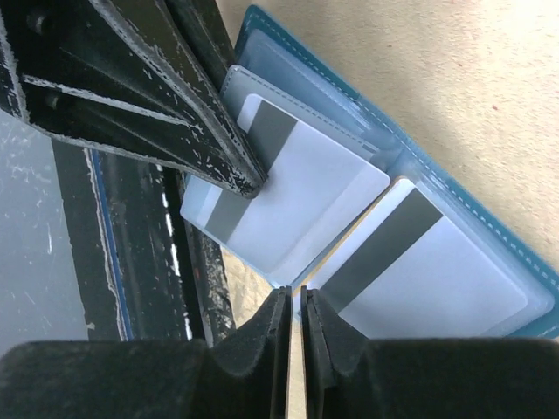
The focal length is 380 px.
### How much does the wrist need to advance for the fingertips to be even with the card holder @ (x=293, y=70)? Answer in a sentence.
To be level with the card holder @ (x=293, y=70), the gripper must still advance 4.8 cm.

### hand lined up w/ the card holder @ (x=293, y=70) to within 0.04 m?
no

